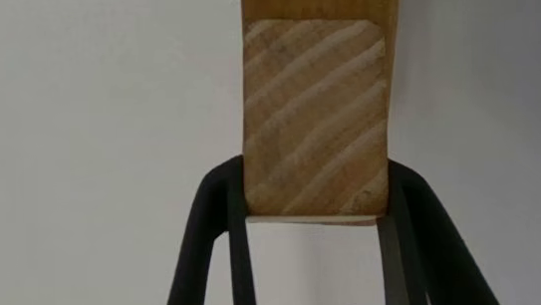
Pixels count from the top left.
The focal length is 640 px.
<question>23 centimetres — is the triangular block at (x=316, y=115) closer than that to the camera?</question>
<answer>yes</answer>
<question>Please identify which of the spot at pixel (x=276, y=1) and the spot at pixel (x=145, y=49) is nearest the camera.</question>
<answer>spot at pixel (x=276, y=1)</answer>
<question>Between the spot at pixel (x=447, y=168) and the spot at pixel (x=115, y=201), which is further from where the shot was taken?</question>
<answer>spot at pixel (x=115, y=201)</answer>
